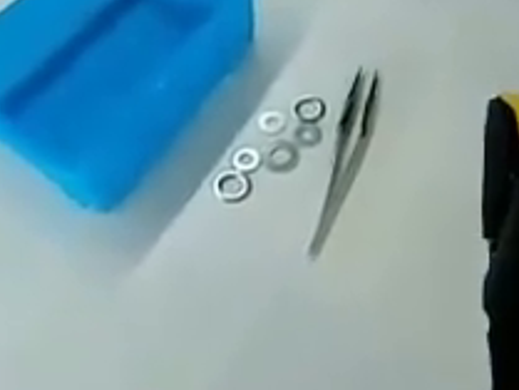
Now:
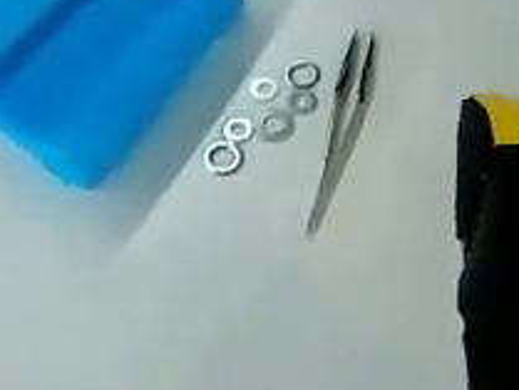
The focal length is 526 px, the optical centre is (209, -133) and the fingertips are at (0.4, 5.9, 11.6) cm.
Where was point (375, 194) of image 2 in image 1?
[376, 220]
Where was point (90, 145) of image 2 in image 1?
[105, 171]
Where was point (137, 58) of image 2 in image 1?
[153, 93]
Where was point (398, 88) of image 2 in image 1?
[400, 121]
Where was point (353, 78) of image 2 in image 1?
[357, 113]
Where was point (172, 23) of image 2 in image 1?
[184, 59]
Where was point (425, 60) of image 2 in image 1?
[427, 95]
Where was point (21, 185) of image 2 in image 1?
[36, 205]
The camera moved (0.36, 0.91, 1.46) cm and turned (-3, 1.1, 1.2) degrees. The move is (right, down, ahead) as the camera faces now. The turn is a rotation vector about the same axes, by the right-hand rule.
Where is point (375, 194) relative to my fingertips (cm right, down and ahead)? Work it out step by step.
Same point in image 1: (376, 220)
Lens distortion: too large to triangulate
Depth ≈ 19.2 cm
Right of the camera ≈ 7.4 cm
Down from the camera ≈ 14.5 cm
Offset = (right, down, depth) - fingertips = (7.4, 14.5, 19.2) - (0.4, 5.9, 11.6) = (7.0, 8.6, 7.6) cm
Between the fingers? no
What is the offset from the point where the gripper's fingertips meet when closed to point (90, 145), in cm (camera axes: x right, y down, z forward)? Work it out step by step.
Same point in image 1: (105, 171)
Lens distortion: too large to triangulate
Depth ≈ 19.9 cm
Right of the camera ≈ -5.1 cm
Down from the camera ≈ 11.9 cm
Offset = (right, down, depth) - fingertips = (-5.1, 11.9, 19.9) - (0.4, 5.9, 11.6) = (-5.5, 6.0, 8.3) cm
Between the fingers? no
